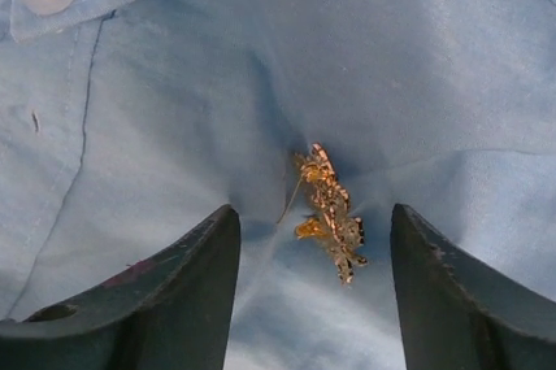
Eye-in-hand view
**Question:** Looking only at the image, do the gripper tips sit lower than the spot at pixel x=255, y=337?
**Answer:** No

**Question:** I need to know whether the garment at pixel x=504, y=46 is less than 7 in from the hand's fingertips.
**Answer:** Yes

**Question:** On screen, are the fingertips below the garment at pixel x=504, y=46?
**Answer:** Yes

